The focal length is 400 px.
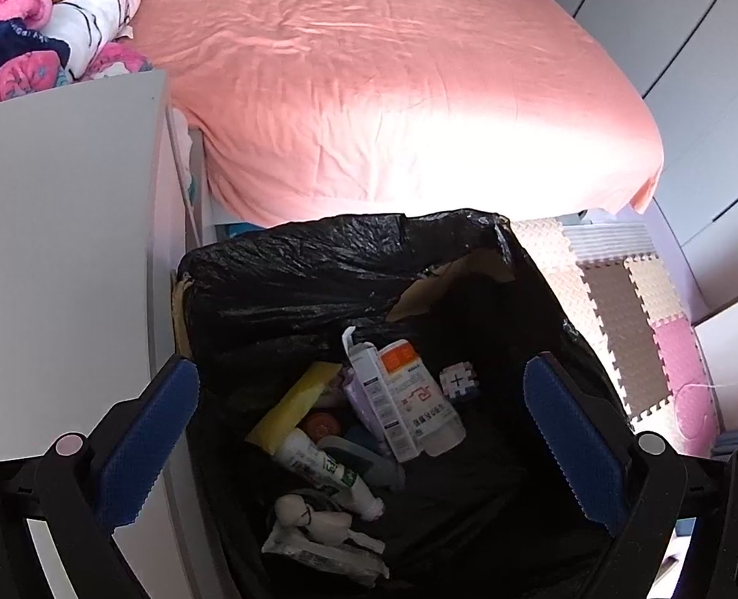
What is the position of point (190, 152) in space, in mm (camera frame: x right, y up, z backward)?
(-305, 244, -602)

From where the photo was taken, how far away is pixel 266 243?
32.0 centimetres

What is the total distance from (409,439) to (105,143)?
1.363ft

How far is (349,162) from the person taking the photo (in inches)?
31.88

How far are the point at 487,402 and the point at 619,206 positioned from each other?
4.123 feet

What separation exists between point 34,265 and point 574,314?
4.363 ft

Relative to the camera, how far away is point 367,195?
0.917 meters

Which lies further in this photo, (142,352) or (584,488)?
(142,352)

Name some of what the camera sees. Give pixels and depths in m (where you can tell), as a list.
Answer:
- yellow packet (291, 405): 0.417 m
- white-and-orange box (415, 395): 0.471 m
- clear wrapper (324, 544)
- pink sheet (395, 70): 0.775 m
- white bottle (330, 470): 0.396 m
- black bag (298, 265): 0.341 m

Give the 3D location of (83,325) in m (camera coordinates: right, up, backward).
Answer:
(-0.152, -0.018, -0.175)

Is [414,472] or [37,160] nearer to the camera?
[37,160]

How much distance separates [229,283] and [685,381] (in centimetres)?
167.2

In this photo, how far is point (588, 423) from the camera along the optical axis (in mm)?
75

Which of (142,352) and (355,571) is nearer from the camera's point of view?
(142,352)

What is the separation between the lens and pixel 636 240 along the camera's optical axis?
4.752 ft

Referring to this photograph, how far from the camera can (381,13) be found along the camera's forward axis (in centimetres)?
87.4

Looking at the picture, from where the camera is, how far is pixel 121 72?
1.539 feet

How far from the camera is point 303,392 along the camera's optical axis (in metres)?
0.430
